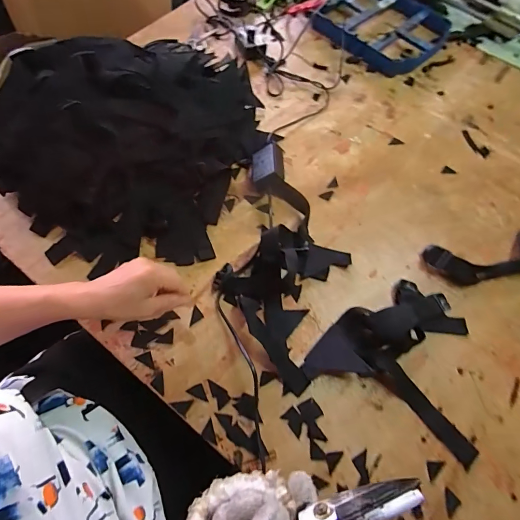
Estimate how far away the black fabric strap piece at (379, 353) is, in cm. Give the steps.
Endpoints: (307, 355), (479, 453)
True span ≈ 26.2 cm
Apparent span = sqrt((479 - 307)^2 + (453 - 355)^2) = 198 px
Focal length ≈ 350 px
Depth = focal length * true span / apparent span = 350 * 26.2 / 198 = 46.3 cm
